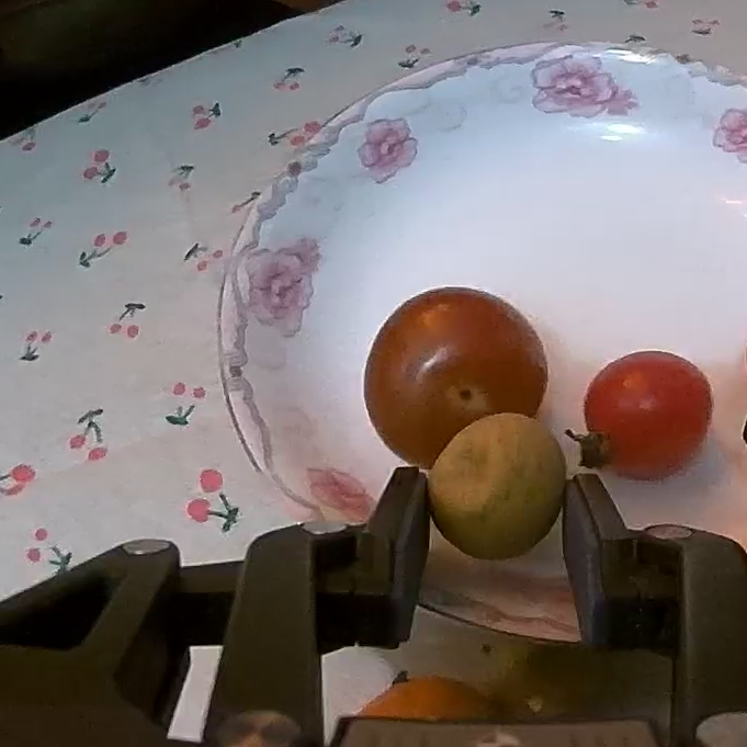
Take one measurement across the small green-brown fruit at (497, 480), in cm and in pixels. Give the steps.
Physical size ≈ 2.8 cm
Edges: (488, 416), (509, 558)
Size in the image = √((509 - 488)² + (558 - 416)²) = 144 px
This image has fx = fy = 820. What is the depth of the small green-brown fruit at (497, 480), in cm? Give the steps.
Distance from the camera = focal length · physical size / size in the image = 820 · 2.8 / 144 = 15.9 cm
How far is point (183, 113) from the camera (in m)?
0.297
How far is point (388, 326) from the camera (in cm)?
17.9
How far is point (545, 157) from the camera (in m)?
0.257
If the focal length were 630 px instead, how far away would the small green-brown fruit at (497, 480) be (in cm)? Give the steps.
Distance from the camera = focal length · physical size / size in the image = 630 · 2.8 / 144 = 12.2 cm
